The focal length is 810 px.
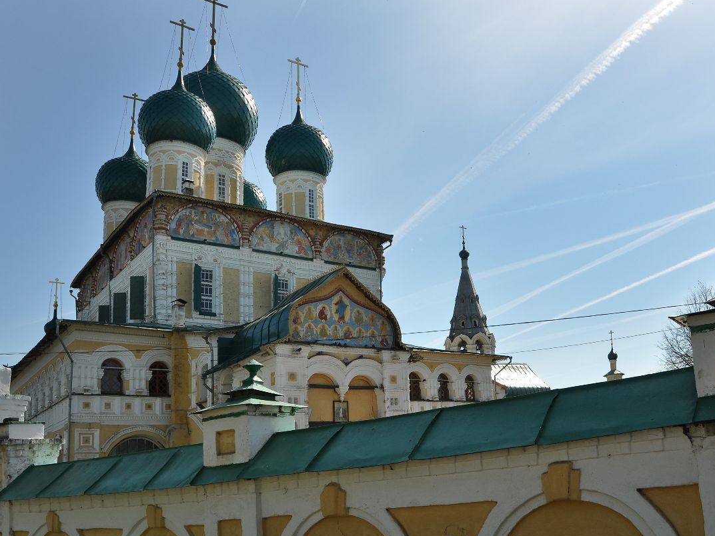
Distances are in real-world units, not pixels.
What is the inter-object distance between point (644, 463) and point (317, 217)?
20993 millimetres

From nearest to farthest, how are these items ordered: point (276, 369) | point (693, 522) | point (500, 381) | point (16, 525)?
point (693, 522) < point (16, 525) < point (276, 369) < point (500, 381)

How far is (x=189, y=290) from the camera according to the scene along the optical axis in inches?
859

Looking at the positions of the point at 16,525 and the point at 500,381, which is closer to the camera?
the point at 16,525

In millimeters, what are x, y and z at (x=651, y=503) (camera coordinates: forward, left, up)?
(5217, -1870, -1494)

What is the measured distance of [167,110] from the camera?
77.9ft

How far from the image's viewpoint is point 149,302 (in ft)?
71.0

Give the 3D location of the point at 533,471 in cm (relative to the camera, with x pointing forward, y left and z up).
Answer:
(572, -123, -143)

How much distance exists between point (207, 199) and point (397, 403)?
815cm

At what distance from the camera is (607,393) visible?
5.83m

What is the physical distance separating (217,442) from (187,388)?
39.9ft

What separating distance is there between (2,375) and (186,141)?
13.4 meters

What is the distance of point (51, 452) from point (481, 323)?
78.5 feet

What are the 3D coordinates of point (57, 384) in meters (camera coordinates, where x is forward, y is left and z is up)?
(19.66, 7.38, -2.86)

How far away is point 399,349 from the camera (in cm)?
1848

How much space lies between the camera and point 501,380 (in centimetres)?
3618

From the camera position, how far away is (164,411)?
19437 mm

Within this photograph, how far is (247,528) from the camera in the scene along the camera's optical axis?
7380 millimetres

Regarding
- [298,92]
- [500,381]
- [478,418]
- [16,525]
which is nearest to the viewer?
[478,418]

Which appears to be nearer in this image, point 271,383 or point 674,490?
point 674,490

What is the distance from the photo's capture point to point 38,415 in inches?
827

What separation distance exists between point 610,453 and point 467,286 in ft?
94.2

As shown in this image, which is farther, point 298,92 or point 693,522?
point 298,92
